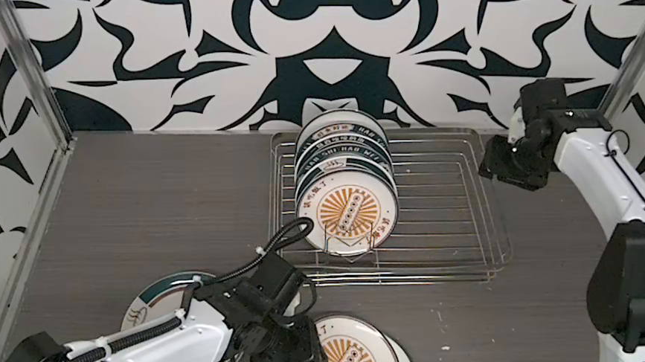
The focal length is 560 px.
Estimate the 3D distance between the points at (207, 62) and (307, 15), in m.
0.23
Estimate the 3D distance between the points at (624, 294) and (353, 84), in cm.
72.7
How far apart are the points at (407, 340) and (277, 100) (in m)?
0.57
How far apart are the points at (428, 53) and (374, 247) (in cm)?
41.1
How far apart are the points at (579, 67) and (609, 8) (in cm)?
13.4
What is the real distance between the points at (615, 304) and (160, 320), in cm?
46.3
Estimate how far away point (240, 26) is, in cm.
107.3
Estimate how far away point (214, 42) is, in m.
1.10
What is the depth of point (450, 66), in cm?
115.9
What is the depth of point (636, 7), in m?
1.03
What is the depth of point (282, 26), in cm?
107.0
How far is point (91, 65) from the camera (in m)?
1.14
